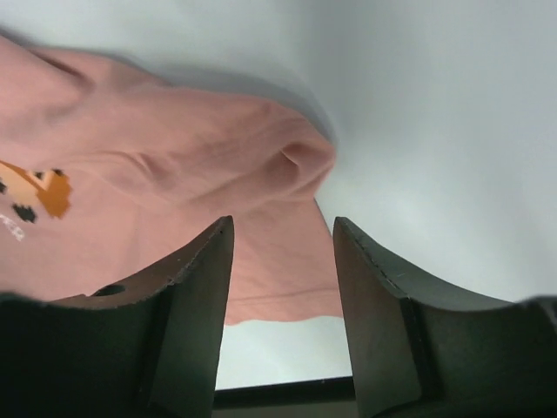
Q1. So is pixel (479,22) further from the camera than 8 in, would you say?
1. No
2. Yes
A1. 1

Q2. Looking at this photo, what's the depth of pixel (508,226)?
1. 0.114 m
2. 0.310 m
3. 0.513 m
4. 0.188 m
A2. 4

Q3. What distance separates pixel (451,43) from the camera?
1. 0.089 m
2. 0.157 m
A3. 2

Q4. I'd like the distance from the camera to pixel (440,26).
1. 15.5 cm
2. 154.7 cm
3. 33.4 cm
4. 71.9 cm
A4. 1

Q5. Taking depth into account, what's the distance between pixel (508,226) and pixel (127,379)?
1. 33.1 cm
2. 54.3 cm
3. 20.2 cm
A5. 3

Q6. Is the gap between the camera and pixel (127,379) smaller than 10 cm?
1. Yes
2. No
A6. 1

